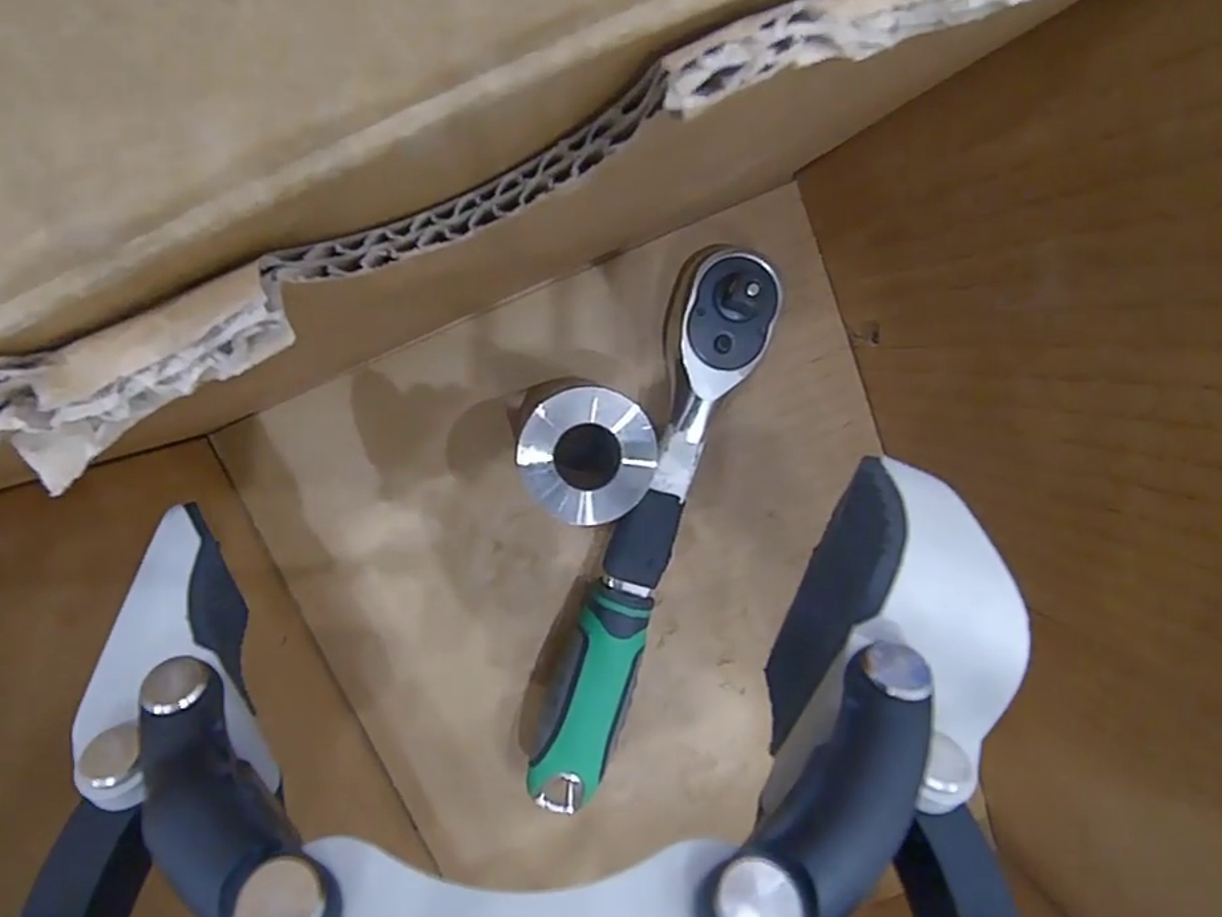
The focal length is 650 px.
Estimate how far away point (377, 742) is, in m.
0.248
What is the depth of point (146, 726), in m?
0.078
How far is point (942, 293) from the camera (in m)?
0.172
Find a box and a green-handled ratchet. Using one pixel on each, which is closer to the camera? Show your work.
Box: at (1055, 120), depth ≈ 12.1 cm
Green-handled ratchet: at (724, 310), depth ≈ 21.0 cm
Depths: 12.1 < 21.0
Closer to the camera: box
